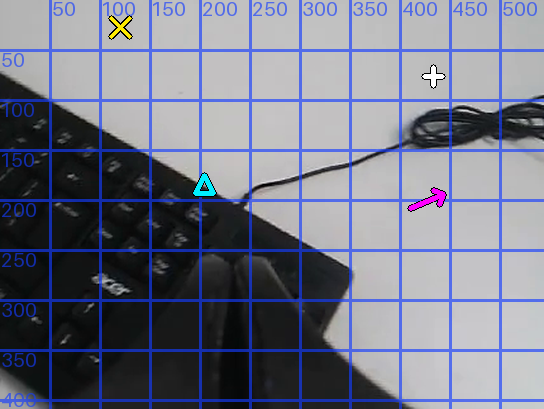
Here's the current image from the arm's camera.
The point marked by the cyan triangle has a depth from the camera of 16 inches.
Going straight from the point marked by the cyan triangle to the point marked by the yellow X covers 6 inches.
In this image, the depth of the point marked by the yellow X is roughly 19 inches.
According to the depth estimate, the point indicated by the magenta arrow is 17 inches from the camera.
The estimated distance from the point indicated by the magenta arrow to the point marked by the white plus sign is 4 inches.
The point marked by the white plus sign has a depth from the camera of 19 inches.
